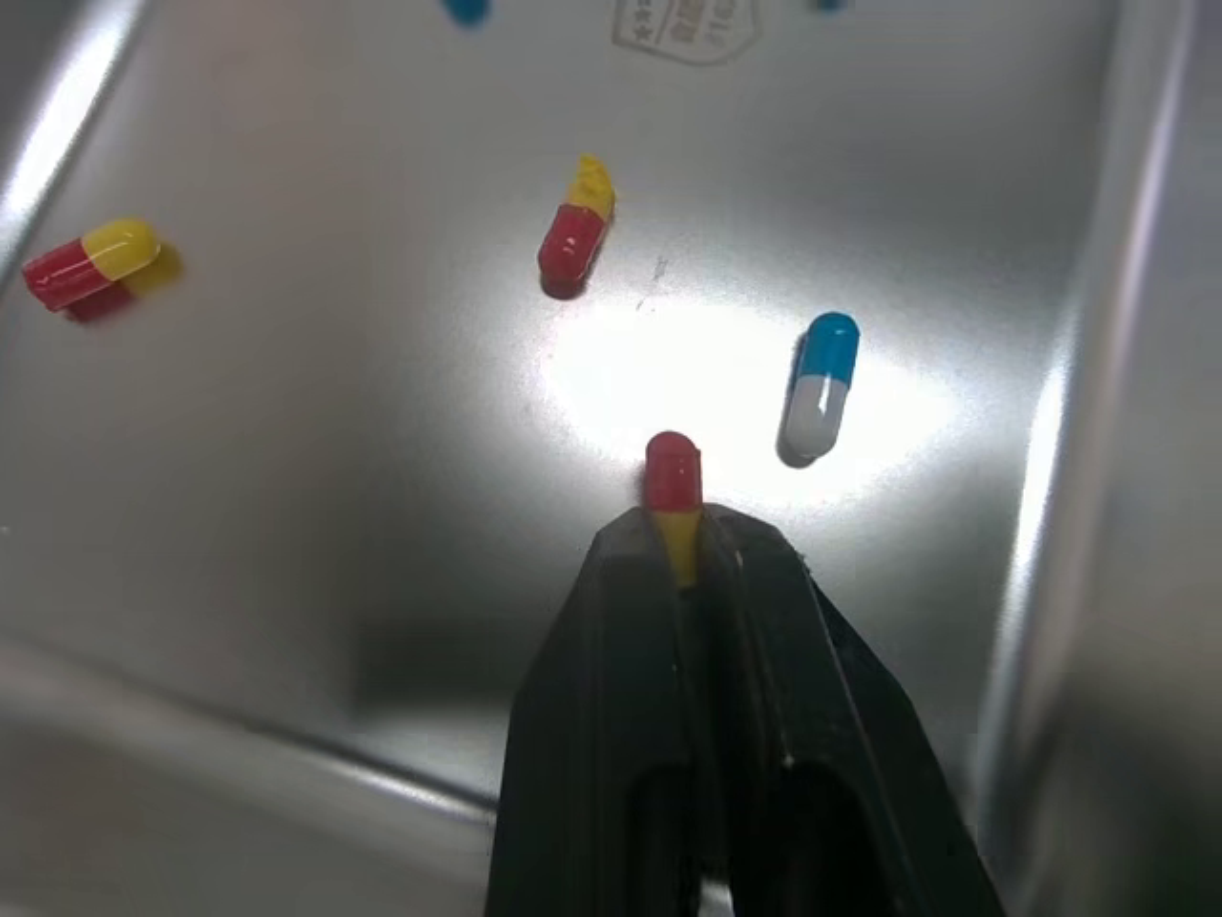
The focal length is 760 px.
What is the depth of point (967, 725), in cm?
10.1
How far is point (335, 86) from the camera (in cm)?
12.5
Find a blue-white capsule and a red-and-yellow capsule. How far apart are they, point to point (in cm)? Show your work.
Blue-white capsule: pixel (829, 348), depth ≈ 10.7 cm
Red-and-yellow capsule: pixel (121, 247), depth ≈ 10.8 cm
Gap in the image plane ≈ 10.4 cm
Depth gap = 10.8 − 10.7 = 0.1 cm
Total distance = √(gap in the image plane² + depth gap²) = √(10.4² + 0.1²) = 10.4 cm
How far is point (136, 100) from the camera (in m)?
0.126
